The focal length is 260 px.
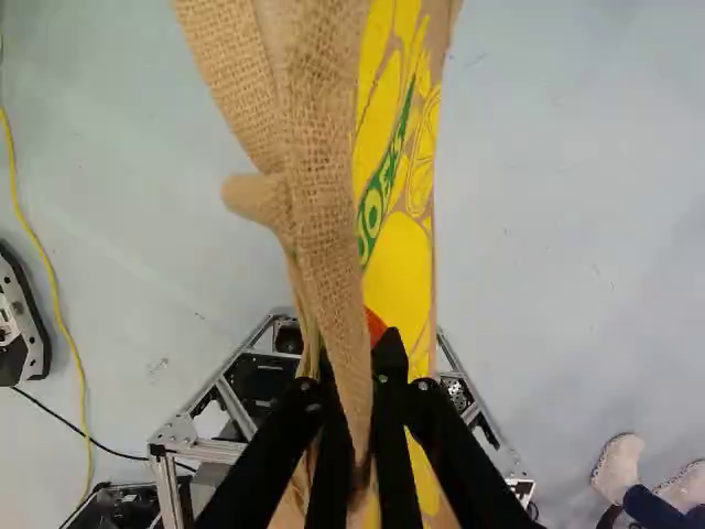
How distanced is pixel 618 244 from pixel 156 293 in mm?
1530

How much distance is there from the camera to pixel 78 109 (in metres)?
0.749

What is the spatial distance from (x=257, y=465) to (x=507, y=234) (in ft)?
2.984

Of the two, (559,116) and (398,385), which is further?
(559,116)

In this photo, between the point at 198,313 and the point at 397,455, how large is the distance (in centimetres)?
100.7

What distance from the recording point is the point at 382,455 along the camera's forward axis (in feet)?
0.313

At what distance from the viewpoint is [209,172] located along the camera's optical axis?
79.4 cm

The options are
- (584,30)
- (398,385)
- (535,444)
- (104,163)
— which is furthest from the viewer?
(535,444)

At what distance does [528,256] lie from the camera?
849 millimetres

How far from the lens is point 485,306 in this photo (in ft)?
2.941

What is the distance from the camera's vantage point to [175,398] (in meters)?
0.998

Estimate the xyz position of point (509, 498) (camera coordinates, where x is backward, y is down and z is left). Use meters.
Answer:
(-0.081, 0.071, -0.046)

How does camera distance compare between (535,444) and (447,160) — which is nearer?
(447,160)

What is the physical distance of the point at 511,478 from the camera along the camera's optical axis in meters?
0.364

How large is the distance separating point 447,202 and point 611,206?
1.664 feet

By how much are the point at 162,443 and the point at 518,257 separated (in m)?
0.965

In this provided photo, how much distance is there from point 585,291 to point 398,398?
1047 mm

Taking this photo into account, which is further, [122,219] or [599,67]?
[122,219]

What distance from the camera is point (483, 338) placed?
92.8 centimetres

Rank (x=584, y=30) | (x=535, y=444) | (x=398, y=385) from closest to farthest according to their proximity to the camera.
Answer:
(x=398, y=385), (x=584, y=30), (x=535, y=444)

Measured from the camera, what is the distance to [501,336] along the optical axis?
925 millimetres

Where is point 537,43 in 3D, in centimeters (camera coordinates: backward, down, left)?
(-69.2, -62.2, -46.7)

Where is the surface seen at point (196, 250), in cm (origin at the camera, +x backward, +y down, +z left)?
(-85.7, -7.8, 54.4)
